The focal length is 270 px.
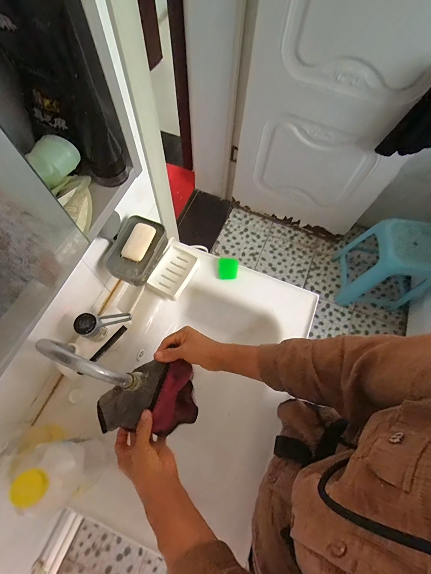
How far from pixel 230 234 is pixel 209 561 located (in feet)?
4.889

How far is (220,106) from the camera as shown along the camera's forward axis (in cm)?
134.4

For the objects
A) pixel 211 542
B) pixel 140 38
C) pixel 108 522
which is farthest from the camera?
pixel 108 522

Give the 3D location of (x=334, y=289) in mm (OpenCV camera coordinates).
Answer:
(688, 16, 1557)

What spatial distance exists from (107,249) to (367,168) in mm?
1197

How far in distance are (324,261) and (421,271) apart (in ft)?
1.657

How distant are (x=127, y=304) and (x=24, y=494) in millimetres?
387

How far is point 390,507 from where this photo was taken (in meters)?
0.212

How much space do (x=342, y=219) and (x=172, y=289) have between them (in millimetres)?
1267

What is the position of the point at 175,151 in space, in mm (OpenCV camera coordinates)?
(-294, -984, 1960)

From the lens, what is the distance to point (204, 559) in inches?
12.98

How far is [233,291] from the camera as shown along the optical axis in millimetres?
675

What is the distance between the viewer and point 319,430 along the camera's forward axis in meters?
0.451

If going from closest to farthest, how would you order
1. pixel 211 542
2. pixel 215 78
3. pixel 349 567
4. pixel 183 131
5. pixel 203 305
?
pixel 349 567, pixel 211 542, pixel 203 305, pixel 215 78, pixel 183 131

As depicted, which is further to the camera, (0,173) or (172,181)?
(172,181)

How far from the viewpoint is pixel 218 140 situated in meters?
1.483

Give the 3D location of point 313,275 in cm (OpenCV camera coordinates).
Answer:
(57.1, -6.8, 157.1)

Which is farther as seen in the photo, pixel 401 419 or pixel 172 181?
pixel 172 181

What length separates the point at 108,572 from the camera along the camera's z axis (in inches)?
42.23

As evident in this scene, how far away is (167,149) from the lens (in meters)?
1.979

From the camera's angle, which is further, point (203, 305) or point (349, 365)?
point (203, 305)

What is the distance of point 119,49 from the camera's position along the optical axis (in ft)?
1.315

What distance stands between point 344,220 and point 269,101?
2.448 ft
